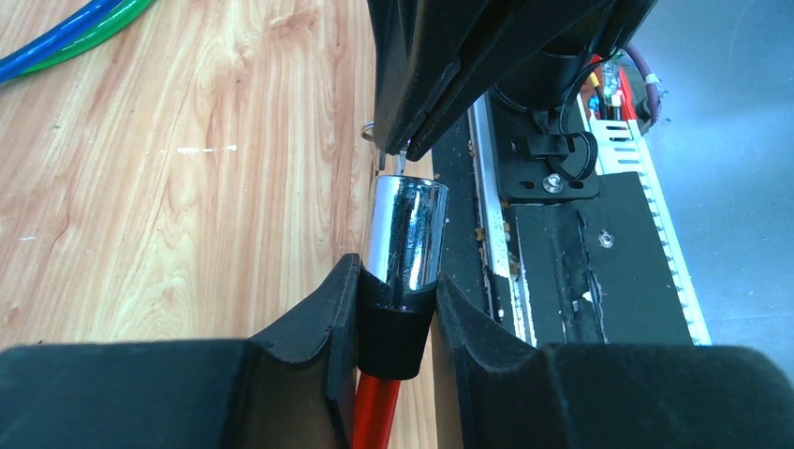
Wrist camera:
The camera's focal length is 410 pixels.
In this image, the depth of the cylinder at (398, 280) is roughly 11.4 centimeters.
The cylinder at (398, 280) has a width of 2.2 centimeters.
